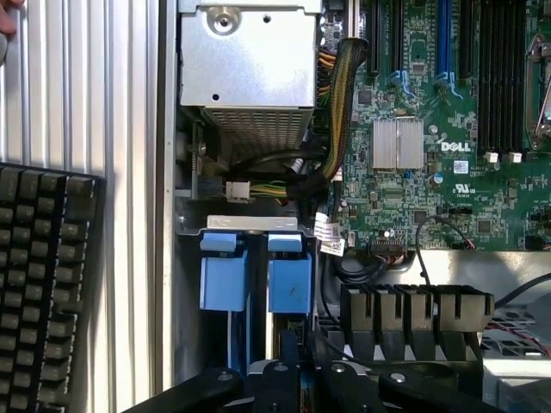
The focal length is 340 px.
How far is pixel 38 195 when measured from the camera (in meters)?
0.290

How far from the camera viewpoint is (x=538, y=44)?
29.4 centimetres

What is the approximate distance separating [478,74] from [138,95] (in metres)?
0.311

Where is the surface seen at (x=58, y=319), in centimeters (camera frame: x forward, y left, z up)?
(29.6, 19.1, -9.6)

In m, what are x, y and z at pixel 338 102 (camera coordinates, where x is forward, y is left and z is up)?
(0.219, -0.041, 0.070)

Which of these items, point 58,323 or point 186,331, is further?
point 58,323

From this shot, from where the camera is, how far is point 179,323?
0.162 metres

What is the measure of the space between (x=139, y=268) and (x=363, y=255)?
0.213 m

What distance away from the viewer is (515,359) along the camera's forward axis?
0.223 m

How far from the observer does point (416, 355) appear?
0.221 meters

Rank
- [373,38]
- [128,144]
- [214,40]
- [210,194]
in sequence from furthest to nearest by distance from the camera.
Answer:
[128,144] > [373,38] > [210,194] > [214,40]

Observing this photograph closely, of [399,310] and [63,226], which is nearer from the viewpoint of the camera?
[399,310]

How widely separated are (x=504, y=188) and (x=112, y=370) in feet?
1.333

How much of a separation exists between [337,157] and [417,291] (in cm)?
10.8

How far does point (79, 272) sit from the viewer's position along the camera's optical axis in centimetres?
29.8

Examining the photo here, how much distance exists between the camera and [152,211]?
325mm

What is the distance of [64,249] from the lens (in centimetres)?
28.9

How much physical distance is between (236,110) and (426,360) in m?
0.197

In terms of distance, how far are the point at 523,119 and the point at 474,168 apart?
0.057m

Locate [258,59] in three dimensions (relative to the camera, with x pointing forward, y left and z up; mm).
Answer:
(155, 7, 69)

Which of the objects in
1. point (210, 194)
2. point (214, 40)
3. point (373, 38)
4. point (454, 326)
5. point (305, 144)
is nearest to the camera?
point (214, 40)

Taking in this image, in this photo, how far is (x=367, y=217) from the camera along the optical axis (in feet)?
0.977

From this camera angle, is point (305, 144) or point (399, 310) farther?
point (305, 144)
